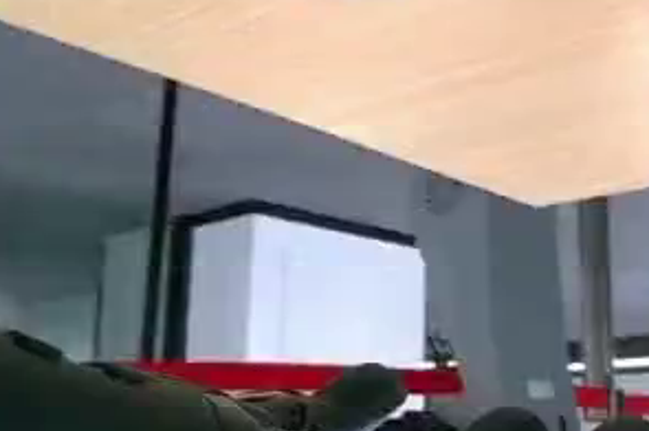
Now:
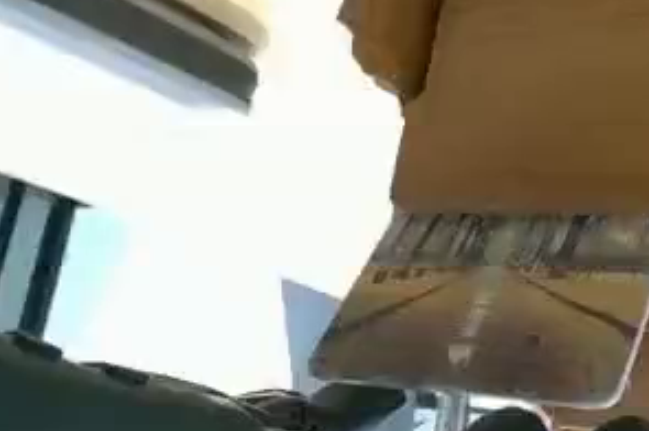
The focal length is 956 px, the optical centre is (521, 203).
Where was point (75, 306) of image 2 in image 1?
[213, 321]
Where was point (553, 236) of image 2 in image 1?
out of view
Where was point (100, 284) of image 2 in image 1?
[232, 297]
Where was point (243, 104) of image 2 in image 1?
out of view
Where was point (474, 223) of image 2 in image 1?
out of view
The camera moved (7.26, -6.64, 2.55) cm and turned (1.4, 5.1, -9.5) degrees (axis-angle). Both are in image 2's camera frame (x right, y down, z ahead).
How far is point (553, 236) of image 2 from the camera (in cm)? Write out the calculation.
Same point in image 1: out of view, so can't triangulate
Depth ~ 16.4 cm
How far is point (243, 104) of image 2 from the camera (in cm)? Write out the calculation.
Same point in image 1: out of view, so can't triangulate
Depth ~ 31.4 cm
